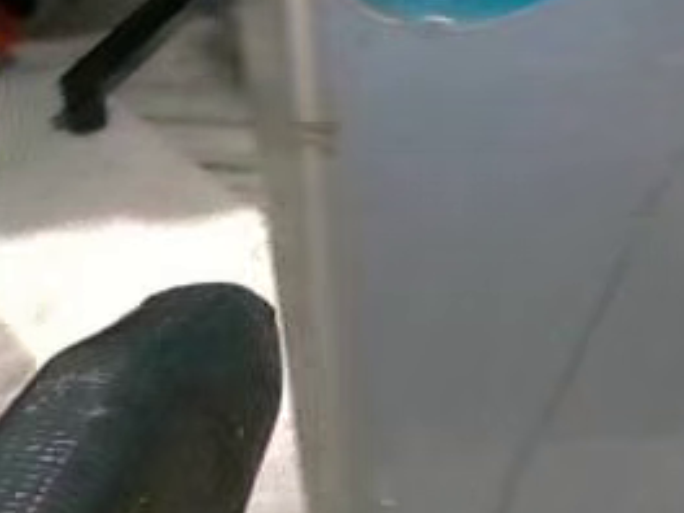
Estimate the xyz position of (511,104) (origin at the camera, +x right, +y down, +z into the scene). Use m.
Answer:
(0.039, -0.035, 0.239)

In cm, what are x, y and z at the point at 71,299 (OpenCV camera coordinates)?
(-27.1, 4.5, 114.7)

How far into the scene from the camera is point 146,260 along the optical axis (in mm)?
1182

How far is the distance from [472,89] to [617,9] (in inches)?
1.59

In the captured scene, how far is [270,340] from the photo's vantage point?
10.9 centimetres

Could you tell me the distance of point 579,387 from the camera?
1.103ft

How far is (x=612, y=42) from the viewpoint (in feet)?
0.79

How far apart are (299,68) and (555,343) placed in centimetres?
14.0

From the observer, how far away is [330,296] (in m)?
0.25

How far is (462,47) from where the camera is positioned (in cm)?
22.2

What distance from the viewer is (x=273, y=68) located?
0.22m

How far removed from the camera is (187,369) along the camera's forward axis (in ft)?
0.27

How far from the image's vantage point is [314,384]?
27.6cm

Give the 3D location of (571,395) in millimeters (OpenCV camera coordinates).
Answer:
(74, 45, 336)

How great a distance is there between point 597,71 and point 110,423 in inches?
7.76

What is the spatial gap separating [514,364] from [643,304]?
0.05 meters
